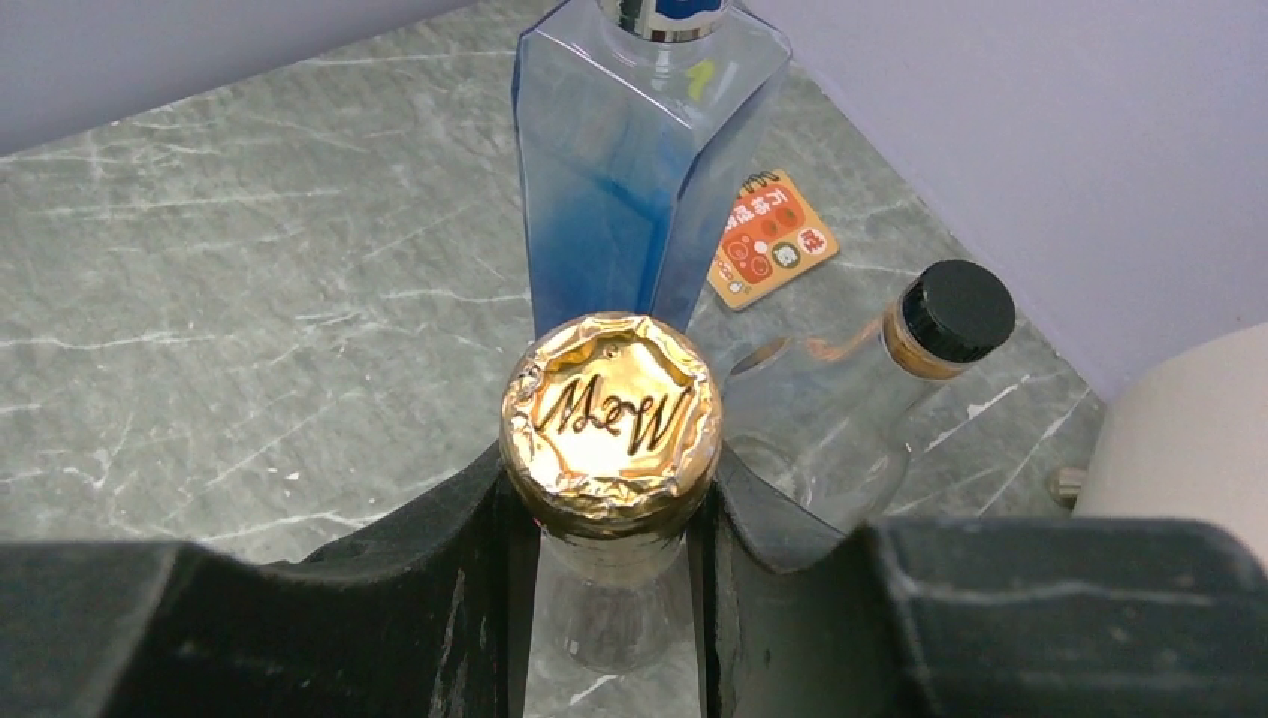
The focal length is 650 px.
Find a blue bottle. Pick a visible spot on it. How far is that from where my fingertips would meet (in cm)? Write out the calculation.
Where the fingertips would meet: pixel (620, 437), depth ≈ 14.9 cm
Blue bottle: pixel (649, 75), depth ≈ 16.2 cm
Ahead = object depth − fingertip depth = 16.2 − 14.9 = 1.3 cm
Right of the fingertips ≈ 0.7 cm
Down from the fingertips ≈ -8.9 cm
Straight-line distance = √(ahead² + right² + down²) = √(1.3² + 0.7² + (-8.9)²) = 9.0 cm
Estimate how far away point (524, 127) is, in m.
0.19
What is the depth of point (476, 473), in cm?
10.9
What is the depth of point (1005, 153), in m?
0.45
